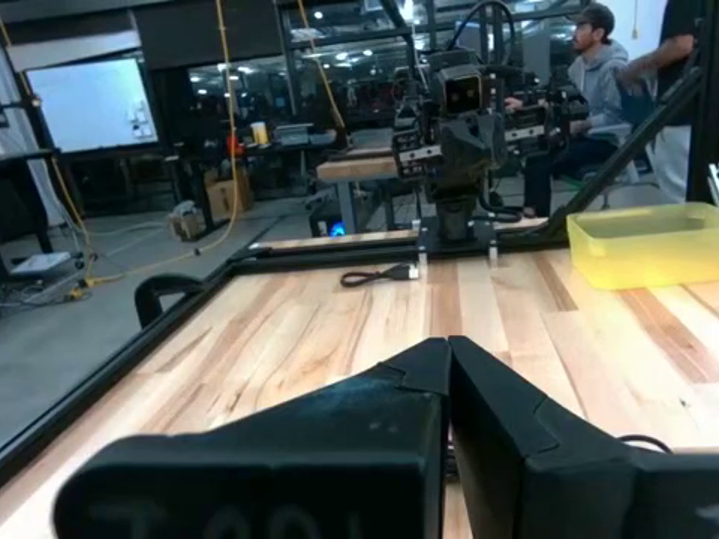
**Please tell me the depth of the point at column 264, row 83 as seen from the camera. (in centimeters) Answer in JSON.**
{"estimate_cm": 450}

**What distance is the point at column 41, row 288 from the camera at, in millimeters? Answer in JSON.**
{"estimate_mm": 3876}

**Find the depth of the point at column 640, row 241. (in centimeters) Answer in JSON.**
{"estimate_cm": 54}

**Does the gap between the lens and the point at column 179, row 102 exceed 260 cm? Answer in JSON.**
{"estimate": true}

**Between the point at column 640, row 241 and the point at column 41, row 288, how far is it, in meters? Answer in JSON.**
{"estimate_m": 4.32}

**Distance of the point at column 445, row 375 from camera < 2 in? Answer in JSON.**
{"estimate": false}

